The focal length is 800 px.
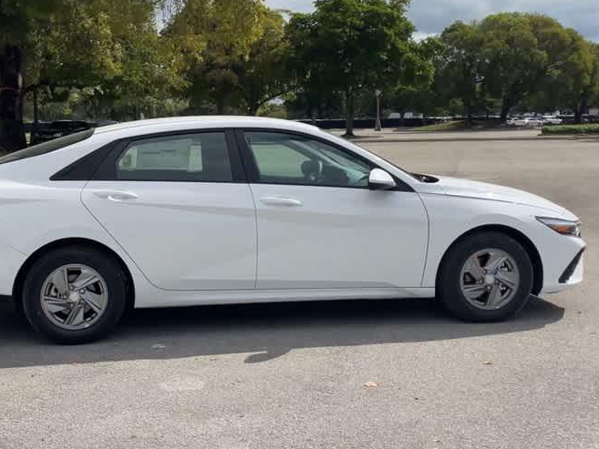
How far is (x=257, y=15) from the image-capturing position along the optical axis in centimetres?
2021

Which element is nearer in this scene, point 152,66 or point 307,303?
point 307,303

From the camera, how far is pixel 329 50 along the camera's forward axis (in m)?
48.5

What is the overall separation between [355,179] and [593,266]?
3789 millimetres

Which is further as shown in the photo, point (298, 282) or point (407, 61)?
point (407, 61)

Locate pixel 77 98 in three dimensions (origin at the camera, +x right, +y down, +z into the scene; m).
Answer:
(-15.05, -8.53, 53.29)

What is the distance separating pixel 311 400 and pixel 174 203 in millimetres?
1763

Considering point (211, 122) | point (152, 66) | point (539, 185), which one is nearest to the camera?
point (211, 122)

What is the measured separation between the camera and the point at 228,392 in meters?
4.59

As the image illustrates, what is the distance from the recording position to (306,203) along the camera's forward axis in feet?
18.7

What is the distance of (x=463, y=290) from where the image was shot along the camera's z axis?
602cm

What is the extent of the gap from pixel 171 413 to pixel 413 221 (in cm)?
241

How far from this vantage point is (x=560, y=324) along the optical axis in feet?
20.3

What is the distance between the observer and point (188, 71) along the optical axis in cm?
4980

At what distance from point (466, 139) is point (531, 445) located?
41.2m

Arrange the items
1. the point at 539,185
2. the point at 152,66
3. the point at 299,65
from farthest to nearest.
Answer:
the point at 299,65 → the point at 152,66 → the point at 539,185

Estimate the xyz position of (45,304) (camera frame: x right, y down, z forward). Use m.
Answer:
(-1.73, 0.55, 5.34)

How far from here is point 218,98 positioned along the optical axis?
53932mm

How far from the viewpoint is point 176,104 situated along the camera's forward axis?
72384mm

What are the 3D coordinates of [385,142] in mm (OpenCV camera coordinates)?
(4479, -4315, 42583)

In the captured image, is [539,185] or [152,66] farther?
[152,66]

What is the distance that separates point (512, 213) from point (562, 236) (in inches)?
17.9

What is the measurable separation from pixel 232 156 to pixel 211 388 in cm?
181
